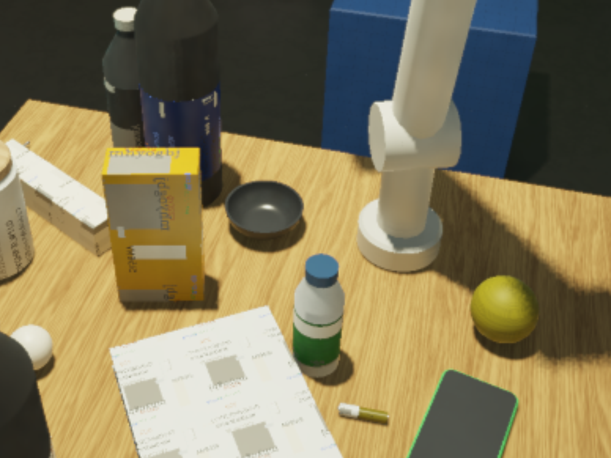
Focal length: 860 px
Please identify which of point [432, 432] and point [306, 240] is nearest the camera.
Answer: Point [432, 432] is in front.
Please determine how far apart the book at [233, 450] and the ball at [504, 309] are. Report lengths in centimetres.
Answer: Around 28.8 cm, point to point.
Who is nearer to the camera, point [87, 288] or the book at [233, 450]?
Answer: Going with the book at [233, 450].
Calculate the distance from point [306, 240] to the phone at [457, 450]. Report lengths in centimetres.
Answer: Just about 29.6 cm.
I want to know how far the ball at [504, 309] is from the camera. Report lengths in centimetres.
Answer: It's about 83.8 cm away.
How far away does the phone at [457, 450] sit from the point where this was shot, in centimetres?
Answer: The phone at [457, 450] sits about 78.0 cm away.
What is the distance between the camera and point [493, 398], in centimetres?
Answer: 82.2 cm, roughly.
